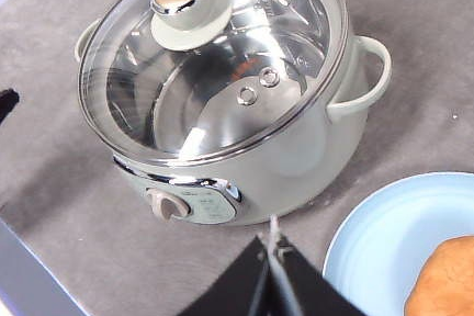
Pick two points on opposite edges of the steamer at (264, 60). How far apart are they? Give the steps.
Real size ≈ 22.6 cm
Edge pixels: (120, 167), (344, 2)
Apparent size = √((344 - 120)² + (167 - 2)²) = 278 px
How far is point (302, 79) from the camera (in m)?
0.50
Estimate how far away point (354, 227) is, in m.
0.42
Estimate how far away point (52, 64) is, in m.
0.68
